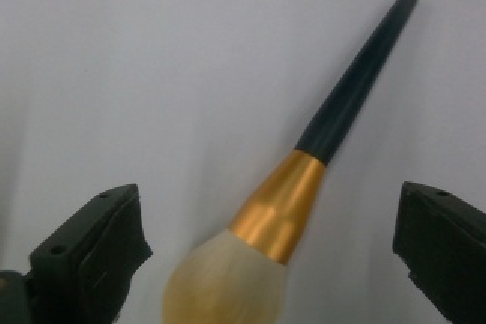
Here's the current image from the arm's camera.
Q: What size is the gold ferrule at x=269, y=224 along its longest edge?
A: Around 43 millimeters long.
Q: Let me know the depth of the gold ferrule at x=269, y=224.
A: 130 millimeters, roughly.
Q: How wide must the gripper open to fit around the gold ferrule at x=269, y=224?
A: Around 23 millimeters across.
